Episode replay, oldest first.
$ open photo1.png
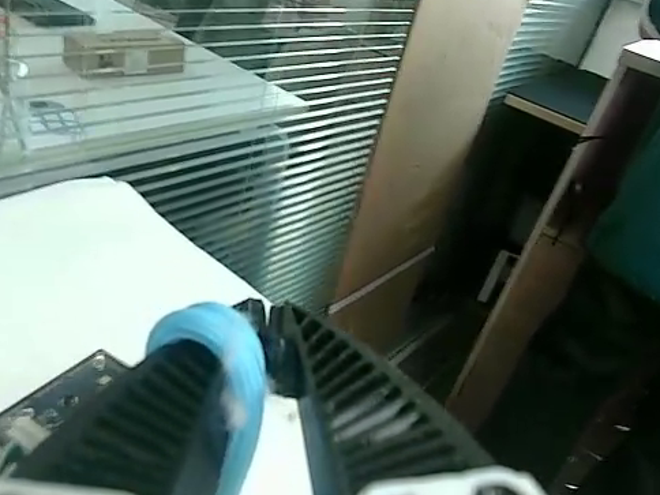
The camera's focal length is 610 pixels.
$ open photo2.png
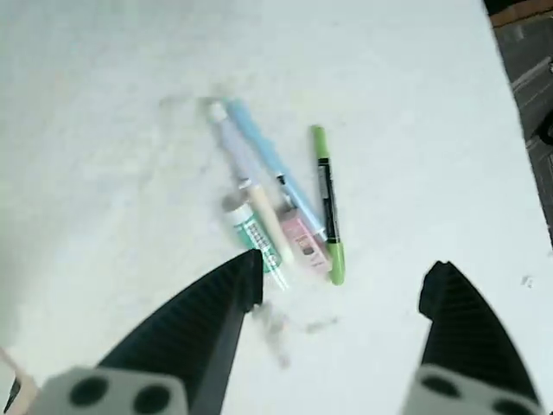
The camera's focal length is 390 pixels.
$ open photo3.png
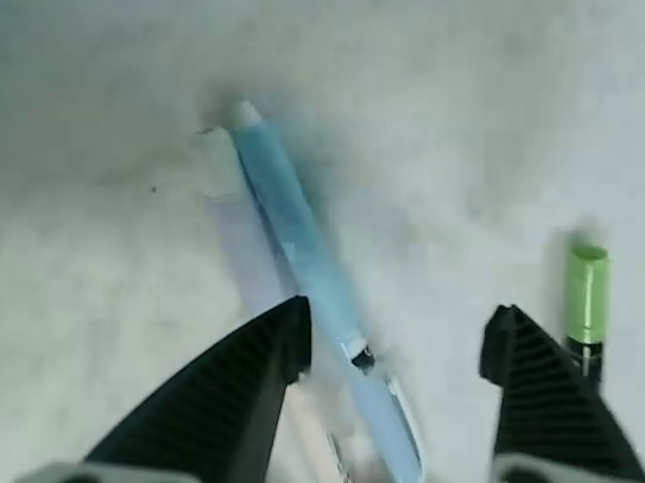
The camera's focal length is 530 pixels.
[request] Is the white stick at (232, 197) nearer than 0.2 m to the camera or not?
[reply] yes
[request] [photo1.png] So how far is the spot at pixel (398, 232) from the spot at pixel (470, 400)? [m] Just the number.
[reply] 0.398
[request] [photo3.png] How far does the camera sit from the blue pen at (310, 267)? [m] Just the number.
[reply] 0.154
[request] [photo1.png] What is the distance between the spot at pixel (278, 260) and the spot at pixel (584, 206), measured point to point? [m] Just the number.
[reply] 0.576
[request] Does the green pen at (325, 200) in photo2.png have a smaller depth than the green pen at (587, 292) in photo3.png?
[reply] no
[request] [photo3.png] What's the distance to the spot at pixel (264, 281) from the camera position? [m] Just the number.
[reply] 0.157
